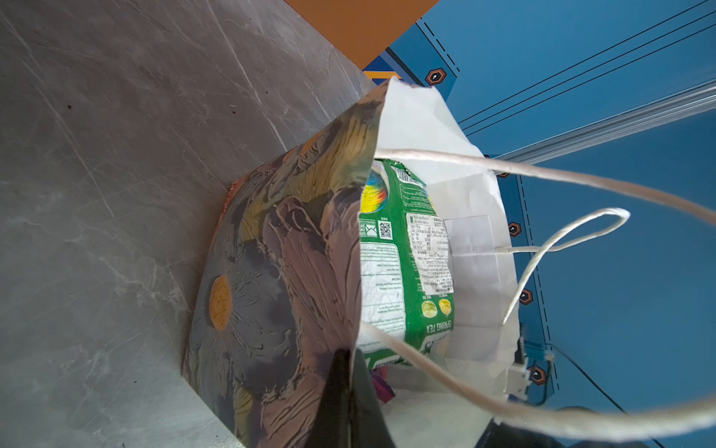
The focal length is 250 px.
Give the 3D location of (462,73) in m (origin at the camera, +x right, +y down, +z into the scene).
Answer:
(0.254, -0.313, 0.576)

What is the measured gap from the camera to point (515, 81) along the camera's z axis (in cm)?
58.7

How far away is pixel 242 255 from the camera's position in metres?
0.17

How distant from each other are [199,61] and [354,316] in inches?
14.95

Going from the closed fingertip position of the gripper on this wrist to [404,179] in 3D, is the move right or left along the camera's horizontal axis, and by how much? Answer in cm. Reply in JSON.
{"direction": "right", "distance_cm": 4.5}

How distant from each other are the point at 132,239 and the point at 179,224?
0.04 metres

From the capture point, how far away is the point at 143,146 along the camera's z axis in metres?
0.27

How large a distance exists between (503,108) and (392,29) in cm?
37.8

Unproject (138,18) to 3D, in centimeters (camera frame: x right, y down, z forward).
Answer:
(-24.3, -21.4, 28.5)

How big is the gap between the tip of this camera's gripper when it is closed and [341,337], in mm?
11

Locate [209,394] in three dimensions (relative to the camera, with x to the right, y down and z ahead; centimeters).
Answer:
(-10.7, 12.2, 18.8)

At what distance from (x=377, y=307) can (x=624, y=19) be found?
2.267 feet

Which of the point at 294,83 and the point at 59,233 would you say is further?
the point at 294,83

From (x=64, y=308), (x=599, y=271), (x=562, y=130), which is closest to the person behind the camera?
(x=64, y=308)

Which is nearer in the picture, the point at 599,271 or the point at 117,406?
the point at 117,406

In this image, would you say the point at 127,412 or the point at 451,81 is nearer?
the point at 127,412

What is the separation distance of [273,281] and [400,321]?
0.277ft

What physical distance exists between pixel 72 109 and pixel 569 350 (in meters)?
1.04

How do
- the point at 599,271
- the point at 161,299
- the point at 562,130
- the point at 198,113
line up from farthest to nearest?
the point at 562,130
the point at 599,271
the point at 198,113
the point at 161,299

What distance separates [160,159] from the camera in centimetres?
27.4

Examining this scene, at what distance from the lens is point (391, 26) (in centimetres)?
48.0

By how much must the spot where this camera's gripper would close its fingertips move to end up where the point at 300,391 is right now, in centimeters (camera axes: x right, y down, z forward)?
(-2.2, 1.9, 1.6)

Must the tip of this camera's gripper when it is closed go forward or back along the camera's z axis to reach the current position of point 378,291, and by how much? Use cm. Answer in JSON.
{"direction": "forward", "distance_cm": 6.3}

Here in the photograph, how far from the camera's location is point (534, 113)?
2.241ft

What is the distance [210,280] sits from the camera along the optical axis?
214 millimetres

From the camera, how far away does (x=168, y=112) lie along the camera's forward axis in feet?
0.94

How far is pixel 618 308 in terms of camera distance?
2.049 ft
